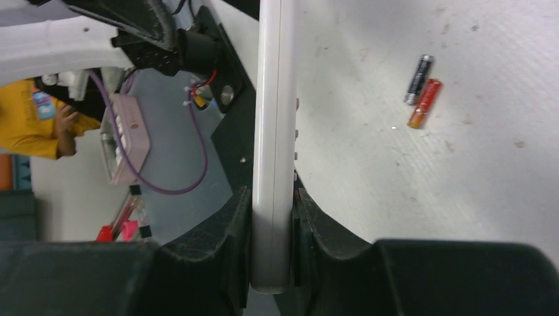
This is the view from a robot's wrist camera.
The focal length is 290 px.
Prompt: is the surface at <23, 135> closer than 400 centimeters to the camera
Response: Yep

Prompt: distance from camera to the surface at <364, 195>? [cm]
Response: Around 29.0 centimeters.

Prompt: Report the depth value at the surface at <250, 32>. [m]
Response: Somewhere near 0.419 meters.

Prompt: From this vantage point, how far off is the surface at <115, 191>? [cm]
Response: Depth: 244.2 centimeters.

